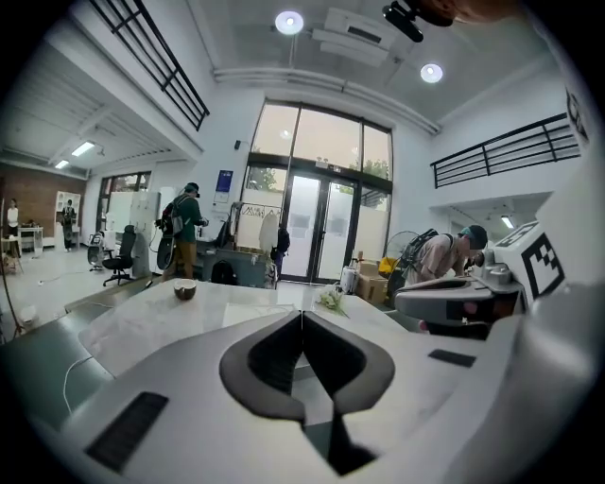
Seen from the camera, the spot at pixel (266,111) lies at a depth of 110.3 inches.
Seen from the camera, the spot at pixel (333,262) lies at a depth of 126.7 inches.
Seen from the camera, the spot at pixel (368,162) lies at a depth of 124.3 inches.
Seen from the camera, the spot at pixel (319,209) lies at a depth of 122.3 inches.
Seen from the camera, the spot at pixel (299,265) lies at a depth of 124.2 inches.
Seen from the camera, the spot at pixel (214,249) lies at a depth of 86.6 inches.
